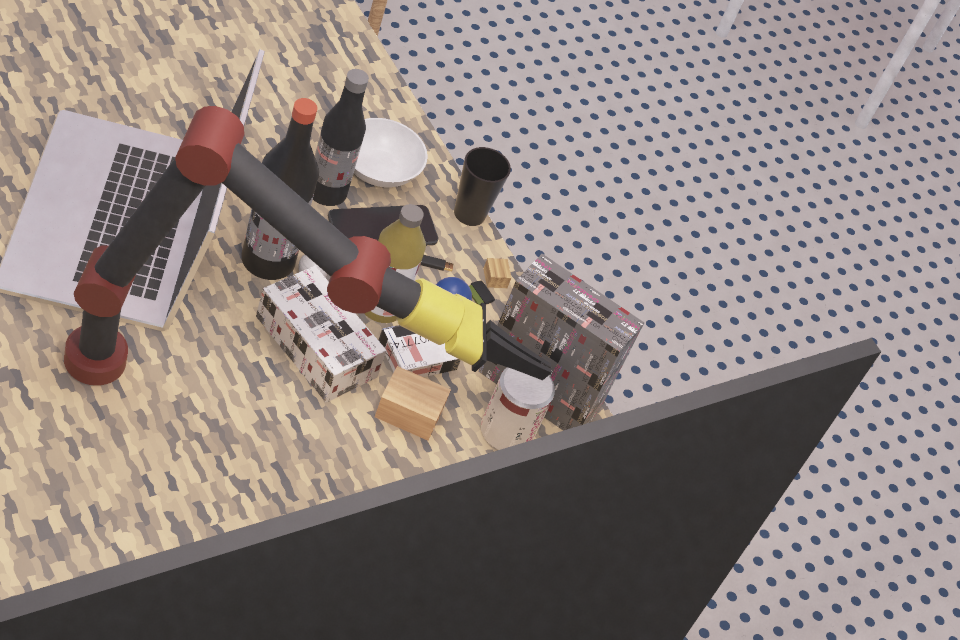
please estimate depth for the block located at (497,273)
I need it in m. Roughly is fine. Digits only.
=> 2.5
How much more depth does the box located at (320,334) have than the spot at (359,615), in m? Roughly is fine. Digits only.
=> 0.5
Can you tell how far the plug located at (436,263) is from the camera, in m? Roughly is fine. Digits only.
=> 2.5
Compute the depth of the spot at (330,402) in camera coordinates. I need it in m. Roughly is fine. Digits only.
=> 2.4
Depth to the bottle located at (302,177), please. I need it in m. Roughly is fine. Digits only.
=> 2.3
